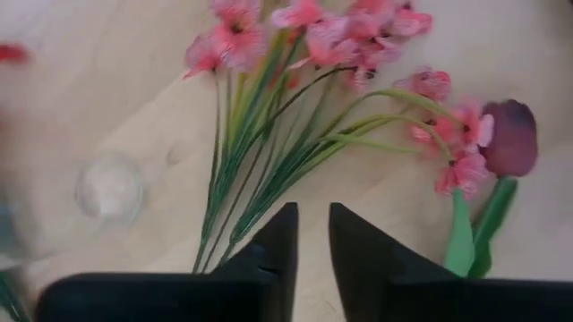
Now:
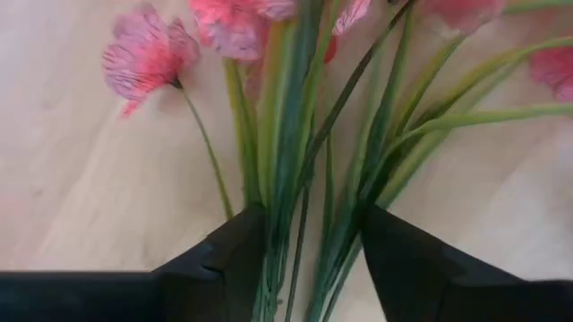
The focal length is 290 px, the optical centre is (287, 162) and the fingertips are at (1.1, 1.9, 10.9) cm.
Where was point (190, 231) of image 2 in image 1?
[196, 150]
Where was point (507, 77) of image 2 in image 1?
[383, 124]
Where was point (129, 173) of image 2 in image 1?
[175, 108]
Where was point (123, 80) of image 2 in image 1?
[190, 60]
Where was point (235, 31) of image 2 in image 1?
[237, 56]
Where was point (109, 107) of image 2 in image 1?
[180, 71]
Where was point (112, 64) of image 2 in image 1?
[188, 51]
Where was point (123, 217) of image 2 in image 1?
[164, 131]
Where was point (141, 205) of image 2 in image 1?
[176, 128]
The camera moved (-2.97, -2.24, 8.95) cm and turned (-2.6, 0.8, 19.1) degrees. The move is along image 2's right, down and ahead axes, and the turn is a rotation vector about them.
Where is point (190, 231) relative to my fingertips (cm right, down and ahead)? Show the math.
Match in image 1: (196, 150)
Lens distortion: small
Without the rotation = (196, 150) rotated by (2.6, -0.8, -19.1) degrees = (190, 168)
Disparity in y = 168 − 231 = -63 px
Pixels from centre = 168 − 162 = 6 px
Depth = (focal length × move down − pixels from centre × move ahead) ÷ disparity = (290 × (-2.24) − 6 × 8.95) ÷ (-63) = (-649.6 − 53.7) ÷ (-63) = -703.3 ÷ (-63) = 11.2 cm
Right of the camera = (x − centre x) × depth ÷ focal length = (190 − 287) × 11.2 ÷ 290 = -3.7 cm
Down from the camera = (y − centre y) × depth ÷ focal length = (231 − 162) × 11.2 ÷ 290 = 2.7 cm
Offset = (right, down, depth) − fingertips = (-3.7, 2.7, 11.2) − (1.1, 1.9, 10.9) = (-4.8, 0.8, 0.3) cm
Between the fingers? maybe
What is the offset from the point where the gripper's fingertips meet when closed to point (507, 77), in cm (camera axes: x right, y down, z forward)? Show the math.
Match in image 1: (383, 124)
Lens distortion: small
Without the rotation = (383, 124) rotated by (2.6, -0.8, -19.1) degrees = (360, 82)
Disparity in x = 360 − 507 = -147 px
Pixels from centre = 360 − 287 = 73 px
Depth = (focal length × move right − pixels from centre × move ahead) ÷ disparity = (290 × (-2.97) − 73 × 8.95) ÷ (-147) = (-861.3 − 653.35) ÷ (-147) = -1514.65 ÷ (-147) = 10.3 cm
Right of the camera = (x − centre x) × depth ÷ focal length = (507 − 287) × 10.3 ÷ 290 = 7.8 cm
Down from the camera = (y − centre y) × depth ÷ focal length = (77 − 162) × 10.3 ÷ 290 = -3.0 cm
Offset = (right, down, depth) − fingertips = (7.8, -3.0, 10.3) − (1.1, 1.9, 10.9) = (6.7, -4.9, -0.6) cm
Between the fingers? no
